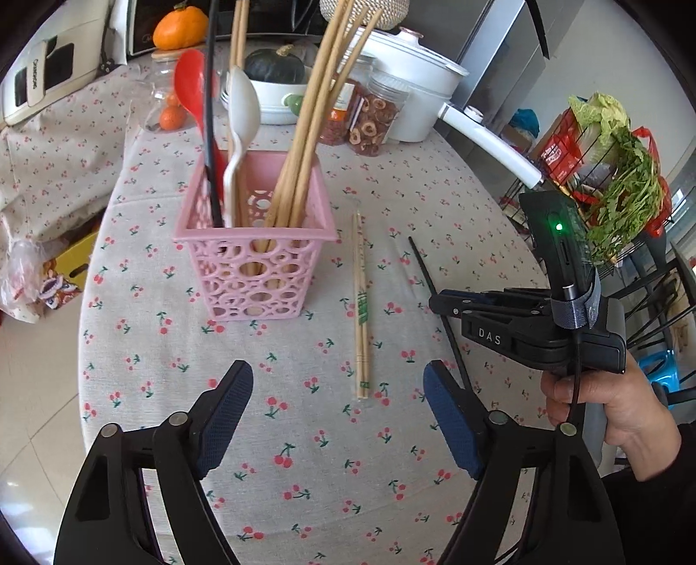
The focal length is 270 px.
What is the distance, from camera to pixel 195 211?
11.9 centimetres

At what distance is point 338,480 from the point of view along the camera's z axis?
0.151 m

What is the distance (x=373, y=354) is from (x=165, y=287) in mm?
179

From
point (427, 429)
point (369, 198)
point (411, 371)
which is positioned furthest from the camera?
point (369, 198)

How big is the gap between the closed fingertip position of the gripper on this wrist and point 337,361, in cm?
6.9

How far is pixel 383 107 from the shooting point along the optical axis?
11.19 inches

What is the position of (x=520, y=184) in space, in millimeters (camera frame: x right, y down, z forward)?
(437, -263, 500)

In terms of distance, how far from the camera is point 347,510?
0.140 meters

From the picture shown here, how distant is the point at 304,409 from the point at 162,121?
1.321 ft

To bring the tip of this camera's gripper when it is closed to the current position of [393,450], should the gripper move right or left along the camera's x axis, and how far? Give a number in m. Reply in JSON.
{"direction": "right", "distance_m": 0.039}

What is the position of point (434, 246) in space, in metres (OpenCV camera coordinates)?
(0.110, -0.055, 0.296)

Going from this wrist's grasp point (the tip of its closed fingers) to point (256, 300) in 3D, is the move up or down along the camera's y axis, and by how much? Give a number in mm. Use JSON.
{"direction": "up", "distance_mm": 30}

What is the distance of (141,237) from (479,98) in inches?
31.40

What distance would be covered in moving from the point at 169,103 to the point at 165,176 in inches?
5.74

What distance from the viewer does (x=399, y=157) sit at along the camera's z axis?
0.380m

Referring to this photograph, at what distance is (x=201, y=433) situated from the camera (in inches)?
2.48

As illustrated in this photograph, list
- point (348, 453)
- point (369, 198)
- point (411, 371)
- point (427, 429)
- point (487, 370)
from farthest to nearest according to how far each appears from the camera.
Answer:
point (369, 198)
point (487, 370)
point (411, 371)
point (427, 429)
point (348, 453)

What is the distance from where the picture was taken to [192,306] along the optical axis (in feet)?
0.607

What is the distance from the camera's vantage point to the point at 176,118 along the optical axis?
0.263 m

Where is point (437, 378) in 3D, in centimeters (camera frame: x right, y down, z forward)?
(3.8, 3.3, 9.4)

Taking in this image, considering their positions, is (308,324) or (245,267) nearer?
(245,267)

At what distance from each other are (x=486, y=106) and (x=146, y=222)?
0.914m

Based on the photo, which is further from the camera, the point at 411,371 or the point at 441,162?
the point at 441,162

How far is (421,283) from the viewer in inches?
10.27

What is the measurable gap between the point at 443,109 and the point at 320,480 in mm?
509

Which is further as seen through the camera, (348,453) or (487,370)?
(487,370)

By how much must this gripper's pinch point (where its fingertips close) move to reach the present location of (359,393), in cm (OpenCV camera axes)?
(1.5, 3.9, 5.7)
